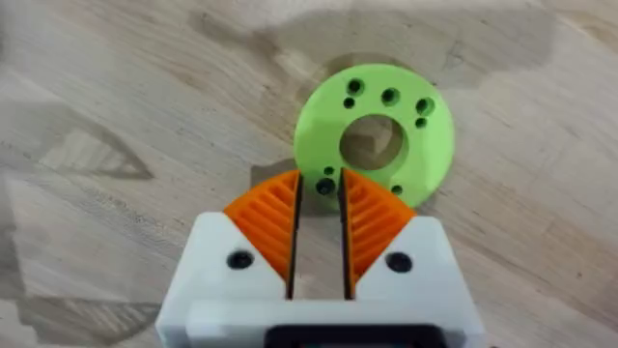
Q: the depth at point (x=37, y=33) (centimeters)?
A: approx. 20.3 centimeters
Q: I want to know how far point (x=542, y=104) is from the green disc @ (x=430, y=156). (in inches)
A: approx. 2.9 inches
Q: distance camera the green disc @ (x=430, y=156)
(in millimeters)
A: approx. 196 millimeters
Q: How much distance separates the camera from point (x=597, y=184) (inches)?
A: approx. 8.5 inches
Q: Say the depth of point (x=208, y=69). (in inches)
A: approx. 8.1 inches
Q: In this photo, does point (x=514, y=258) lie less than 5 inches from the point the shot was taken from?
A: no
